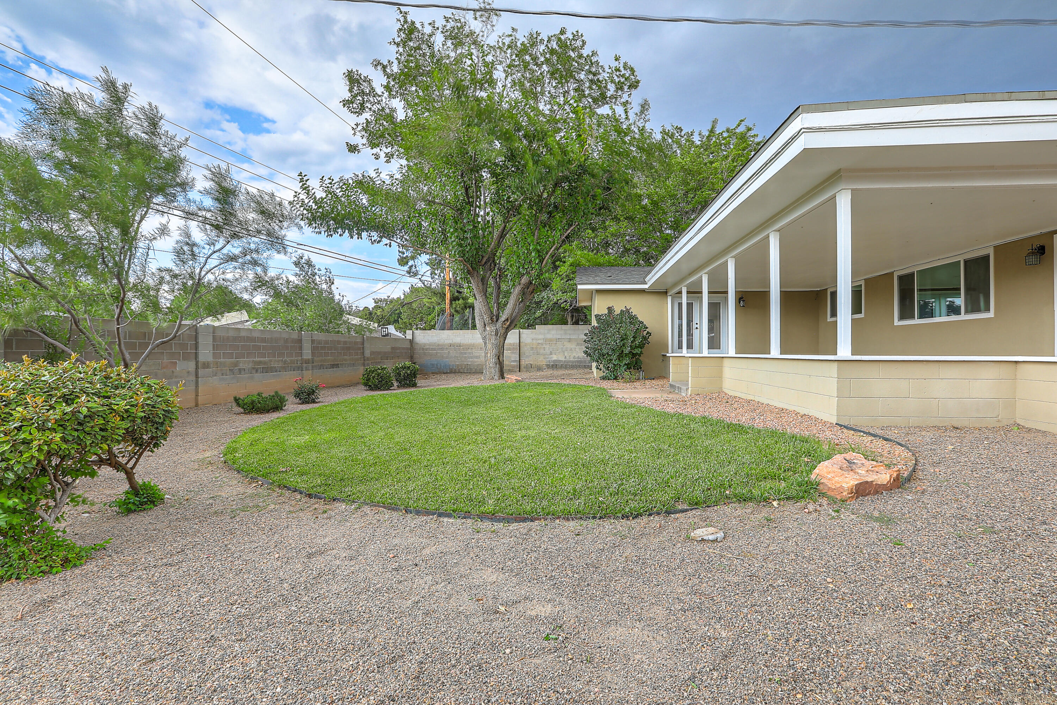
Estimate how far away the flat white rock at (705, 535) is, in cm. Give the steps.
Opposite edges: (689, 535), (724, 535)
True size ≈ 20.8 cm
Size in the image = 724 − 689 = 35 px
Focal length ≈ 470 px
Depth = focal length × true size / size in the image = 470 × 20.8 / 35 = 279.3 cm
